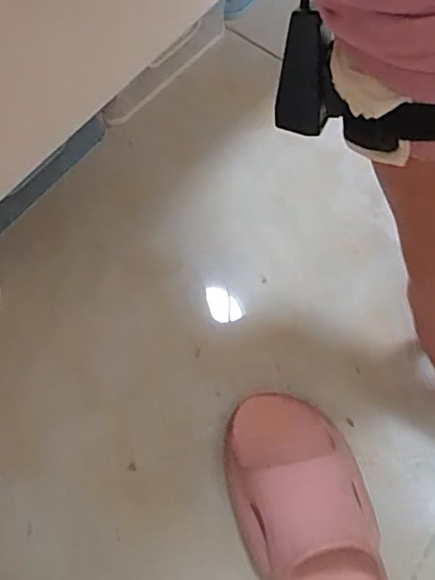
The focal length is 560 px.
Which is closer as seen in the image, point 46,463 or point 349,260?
point 46,463

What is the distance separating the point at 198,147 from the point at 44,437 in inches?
13.48

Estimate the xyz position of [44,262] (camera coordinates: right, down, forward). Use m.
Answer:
(-0.179, -0.031, 0.578)

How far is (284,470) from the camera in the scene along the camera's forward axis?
484 mm

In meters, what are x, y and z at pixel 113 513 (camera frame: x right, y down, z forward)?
(-0.090, 0.189, 0.513)

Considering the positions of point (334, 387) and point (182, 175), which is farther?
point (182, 175)

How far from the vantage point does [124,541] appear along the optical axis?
506 mm

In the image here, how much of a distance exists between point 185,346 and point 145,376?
0.153 feet

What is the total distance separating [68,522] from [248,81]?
1.646 ft

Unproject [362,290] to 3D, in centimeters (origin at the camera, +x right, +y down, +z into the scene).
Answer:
(14.6, -0.2, 58.2)

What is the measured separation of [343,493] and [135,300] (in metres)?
0.256

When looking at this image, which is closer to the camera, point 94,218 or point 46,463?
point 46,463

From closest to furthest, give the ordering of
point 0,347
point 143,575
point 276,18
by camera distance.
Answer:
point 143,575
point 0,347
point 276,18

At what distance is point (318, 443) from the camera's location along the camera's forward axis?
501 mm

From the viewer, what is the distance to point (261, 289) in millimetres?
586

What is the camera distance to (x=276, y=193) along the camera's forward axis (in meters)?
0.618

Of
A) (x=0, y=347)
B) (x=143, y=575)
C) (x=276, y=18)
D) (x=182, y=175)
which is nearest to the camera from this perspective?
(x=143, y=575)

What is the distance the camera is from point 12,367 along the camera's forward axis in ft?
1.792

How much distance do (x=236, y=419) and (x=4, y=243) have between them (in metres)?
0.290

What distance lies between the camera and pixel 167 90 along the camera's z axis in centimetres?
64.7

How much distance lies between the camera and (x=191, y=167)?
0.625m

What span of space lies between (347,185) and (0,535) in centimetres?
47.1

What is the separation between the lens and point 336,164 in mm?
617
